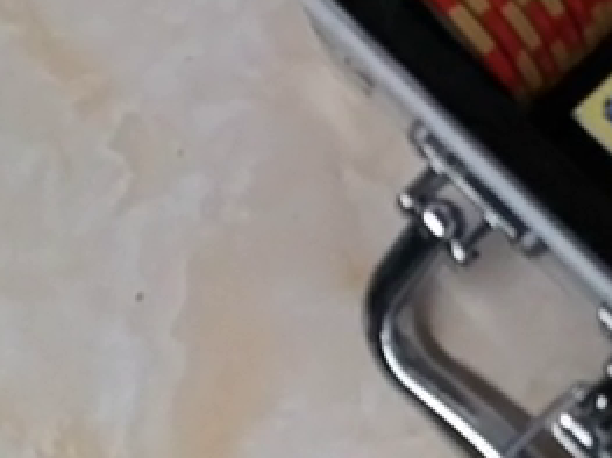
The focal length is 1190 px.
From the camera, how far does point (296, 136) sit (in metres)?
0.26

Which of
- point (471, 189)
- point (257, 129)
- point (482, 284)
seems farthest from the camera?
point (257, 129)

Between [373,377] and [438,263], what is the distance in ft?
0.09

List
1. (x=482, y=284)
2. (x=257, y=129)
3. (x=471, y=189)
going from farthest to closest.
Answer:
(x=257, y=129) → (x=482, y=284) → (x=471, y=189)

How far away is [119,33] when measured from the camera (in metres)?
0.28

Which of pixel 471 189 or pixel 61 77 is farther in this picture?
pixel 61 77

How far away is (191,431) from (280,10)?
9.7 cm

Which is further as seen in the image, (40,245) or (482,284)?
(40,245)

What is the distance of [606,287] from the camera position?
20.7 cm

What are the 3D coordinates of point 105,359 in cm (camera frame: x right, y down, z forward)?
(-4.4, 2.8, 25.8)

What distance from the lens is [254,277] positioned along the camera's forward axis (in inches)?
10.07

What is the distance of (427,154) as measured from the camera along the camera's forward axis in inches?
8.88

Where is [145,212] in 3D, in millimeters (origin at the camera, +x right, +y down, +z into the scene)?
(-36, -4, 265)

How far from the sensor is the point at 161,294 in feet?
0.85

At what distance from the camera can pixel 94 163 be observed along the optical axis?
0.27 metres

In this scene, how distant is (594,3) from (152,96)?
10.6 centimetres

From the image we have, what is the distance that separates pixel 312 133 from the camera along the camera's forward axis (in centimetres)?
26.1

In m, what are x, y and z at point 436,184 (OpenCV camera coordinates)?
(0.025, -0.008, 0.224)

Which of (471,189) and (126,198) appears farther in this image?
(126,198)

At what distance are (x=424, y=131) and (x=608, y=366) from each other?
5.7 cm

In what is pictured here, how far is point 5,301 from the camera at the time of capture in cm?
26.7
